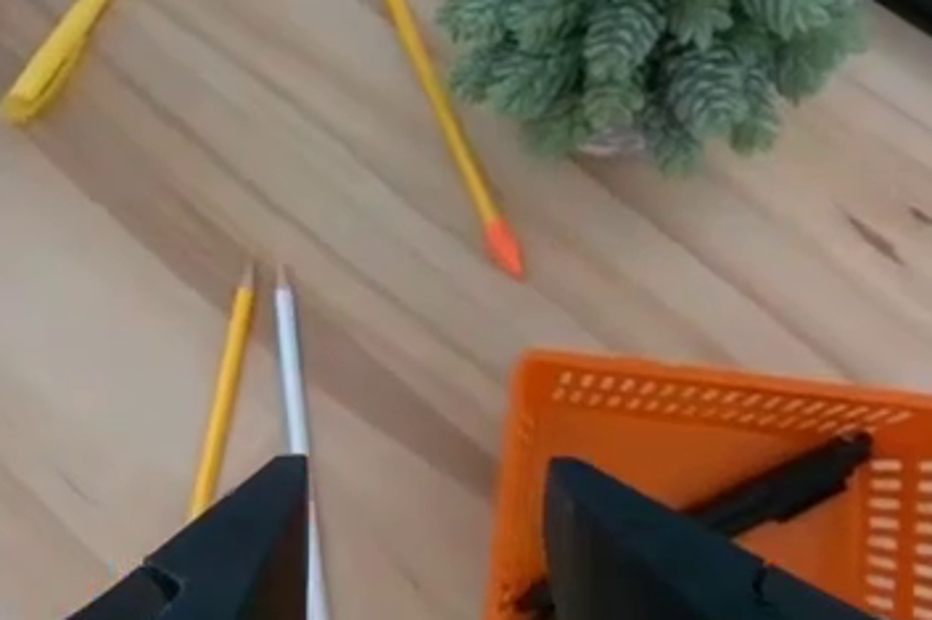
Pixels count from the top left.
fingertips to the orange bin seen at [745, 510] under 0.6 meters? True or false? True
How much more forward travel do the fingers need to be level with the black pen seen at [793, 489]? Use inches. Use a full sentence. To be level with the black pen seen at [793, 489], the gripper must still advance 7.3 inches.
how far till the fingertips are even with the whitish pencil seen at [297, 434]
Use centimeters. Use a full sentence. The approach depth from the fingertips to the whitish pencil seen at [297, 434] is about 22.1 centimeters.
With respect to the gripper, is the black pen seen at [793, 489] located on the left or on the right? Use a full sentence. To grasp the black pen seen at [793, 489], the jaws have to slide right.
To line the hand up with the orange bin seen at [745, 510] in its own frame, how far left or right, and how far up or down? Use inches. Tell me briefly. Shift 5.4 inches to the right and 4.6 inches down.
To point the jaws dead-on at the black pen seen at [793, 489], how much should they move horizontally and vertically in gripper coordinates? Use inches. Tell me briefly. Go 6.0 inches to the right and 4.3 inches down.
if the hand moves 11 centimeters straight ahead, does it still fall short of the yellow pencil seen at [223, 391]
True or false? True
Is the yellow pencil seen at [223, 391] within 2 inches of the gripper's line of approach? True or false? False
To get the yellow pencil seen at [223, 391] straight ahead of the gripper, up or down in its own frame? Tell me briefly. Move down.
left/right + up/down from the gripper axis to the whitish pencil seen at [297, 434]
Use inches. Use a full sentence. The gripper should go 1.4 inches to the left and 4.1 inches down.
